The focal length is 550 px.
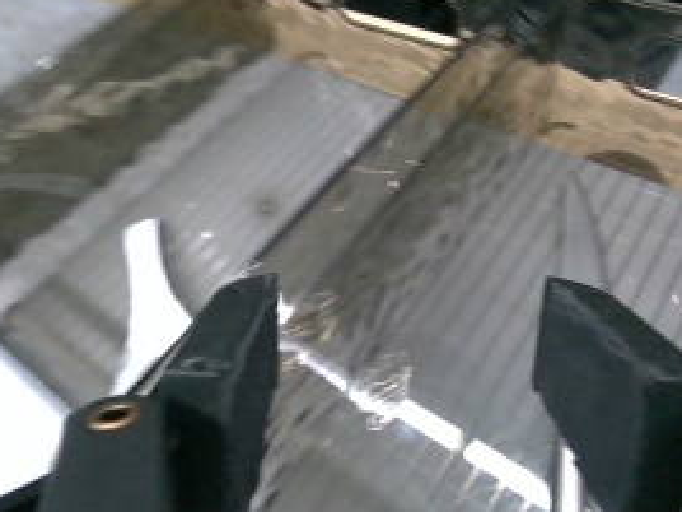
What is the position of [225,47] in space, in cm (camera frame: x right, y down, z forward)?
(-7.7, -13.9, 37.4)

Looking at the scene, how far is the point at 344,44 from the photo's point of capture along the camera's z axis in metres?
0.352

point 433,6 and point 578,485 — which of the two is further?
point 433,6

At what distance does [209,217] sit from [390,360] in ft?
0.429

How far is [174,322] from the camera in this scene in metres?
0.248

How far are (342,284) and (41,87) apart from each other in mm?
211

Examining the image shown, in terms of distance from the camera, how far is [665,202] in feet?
0.850

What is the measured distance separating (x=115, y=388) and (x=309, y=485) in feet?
0.321

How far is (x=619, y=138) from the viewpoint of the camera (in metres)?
0.277

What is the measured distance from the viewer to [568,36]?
261 millimetres

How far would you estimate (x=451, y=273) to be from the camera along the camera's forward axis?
252 mm

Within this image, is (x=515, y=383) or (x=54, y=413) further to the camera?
(x=54, y=413)

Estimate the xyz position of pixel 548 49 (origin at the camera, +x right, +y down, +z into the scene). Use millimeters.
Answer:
(97, -97, 260)

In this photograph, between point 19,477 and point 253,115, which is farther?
point 253,115

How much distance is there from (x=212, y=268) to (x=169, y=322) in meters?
0.038

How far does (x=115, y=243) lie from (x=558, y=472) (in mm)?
239

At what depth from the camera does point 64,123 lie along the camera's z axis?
12.10 inches

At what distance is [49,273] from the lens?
28.9 centimetres

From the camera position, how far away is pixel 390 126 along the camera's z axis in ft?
0.697

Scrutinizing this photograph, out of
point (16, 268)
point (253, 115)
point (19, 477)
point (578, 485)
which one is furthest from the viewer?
point (253, 115)

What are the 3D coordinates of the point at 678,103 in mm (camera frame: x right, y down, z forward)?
(156, -70, 253)

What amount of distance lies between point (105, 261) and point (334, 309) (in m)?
0.156

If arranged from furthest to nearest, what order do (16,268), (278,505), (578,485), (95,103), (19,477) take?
(95,103) > (16,268) > (19,477) > (278,505) > (578,485)
